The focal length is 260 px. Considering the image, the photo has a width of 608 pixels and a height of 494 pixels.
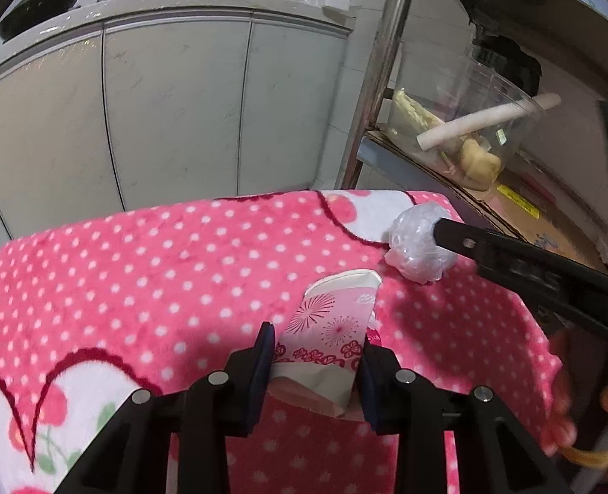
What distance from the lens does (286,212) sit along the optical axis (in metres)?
0.221

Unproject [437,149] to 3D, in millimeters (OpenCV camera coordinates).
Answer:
(192, -145, 330)

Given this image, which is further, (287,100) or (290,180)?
(290,180)

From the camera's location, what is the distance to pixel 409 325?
17.1 cm

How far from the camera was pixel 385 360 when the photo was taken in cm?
8.5

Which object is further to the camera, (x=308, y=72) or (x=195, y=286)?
(x=308, y=72)

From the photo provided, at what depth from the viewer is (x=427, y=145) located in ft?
1.082

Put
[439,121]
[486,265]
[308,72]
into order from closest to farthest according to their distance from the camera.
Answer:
[486,265], [439,121], [308,72]

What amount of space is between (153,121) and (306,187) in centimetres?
71.1

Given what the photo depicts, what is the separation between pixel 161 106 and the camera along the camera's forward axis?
1.770 feet

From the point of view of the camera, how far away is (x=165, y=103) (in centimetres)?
54.2

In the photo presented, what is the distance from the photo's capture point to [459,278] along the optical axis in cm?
21.5

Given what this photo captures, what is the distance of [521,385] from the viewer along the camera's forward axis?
0.450 ft

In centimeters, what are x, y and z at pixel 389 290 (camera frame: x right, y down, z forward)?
(6.5, 3.3, 19.1)

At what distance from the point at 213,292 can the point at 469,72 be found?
0.429 metres

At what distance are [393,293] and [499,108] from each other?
12.73 inches

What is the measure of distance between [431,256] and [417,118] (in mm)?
269

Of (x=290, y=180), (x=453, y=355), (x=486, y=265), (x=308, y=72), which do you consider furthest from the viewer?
(x=290, y=180)

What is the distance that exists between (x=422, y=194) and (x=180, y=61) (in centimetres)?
63.9

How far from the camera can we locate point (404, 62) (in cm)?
28.8

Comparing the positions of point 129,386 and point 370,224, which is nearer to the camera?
point 129,386

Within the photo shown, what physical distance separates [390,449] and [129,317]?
174 millimetres

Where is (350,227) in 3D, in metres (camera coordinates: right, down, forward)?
(0.041, -0.018, 0.229)
